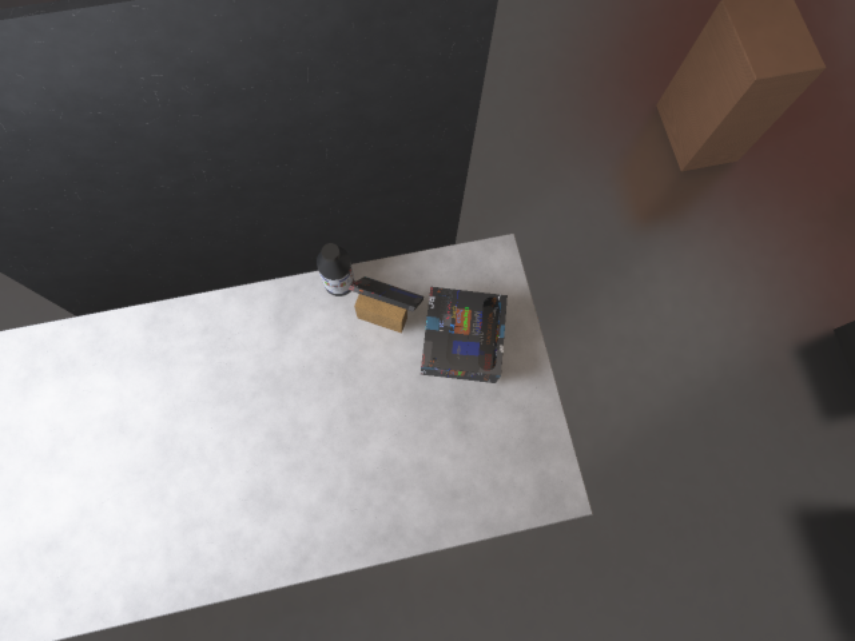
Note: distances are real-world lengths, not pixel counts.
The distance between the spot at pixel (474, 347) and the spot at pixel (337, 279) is 27 centimeters.
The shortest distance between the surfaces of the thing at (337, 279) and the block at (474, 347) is 15 centimeters.
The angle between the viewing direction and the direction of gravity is 17°.
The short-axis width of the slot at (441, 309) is 2 centimeters.
